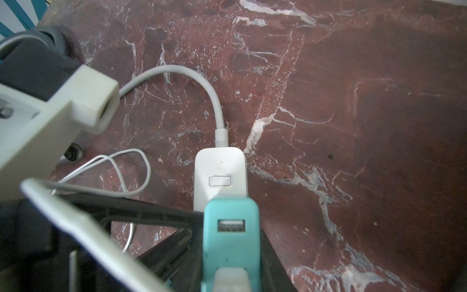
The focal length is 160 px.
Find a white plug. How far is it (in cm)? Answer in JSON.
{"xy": [221, 162], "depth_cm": 12.8}
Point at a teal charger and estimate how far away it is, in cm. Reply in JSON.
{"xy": [231, 231], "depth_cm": 7.3}
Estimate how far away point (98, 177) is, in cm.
19.6
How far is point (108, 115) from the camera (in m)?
0.11
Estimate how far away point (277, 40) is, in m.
0.17
